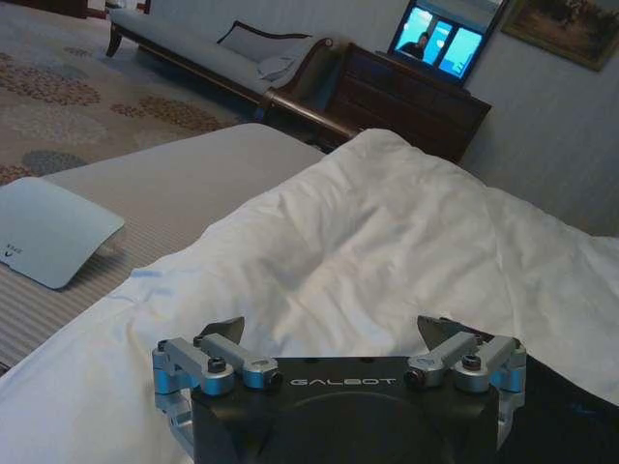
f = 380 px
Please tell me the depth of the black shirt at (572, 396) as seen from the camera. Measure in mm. Close to 475 millimetres.
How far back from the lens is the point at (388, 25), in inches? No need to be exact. 121 inches.
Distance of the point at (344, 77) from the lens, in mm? Maybe 2900 millimetres.
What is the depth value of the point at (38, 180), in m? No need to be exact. 0.61 metres or so.
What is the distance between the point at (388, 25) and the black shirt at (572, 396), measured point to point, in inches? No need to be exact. Just about 127 inches.
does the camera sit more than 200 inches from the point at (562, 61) No
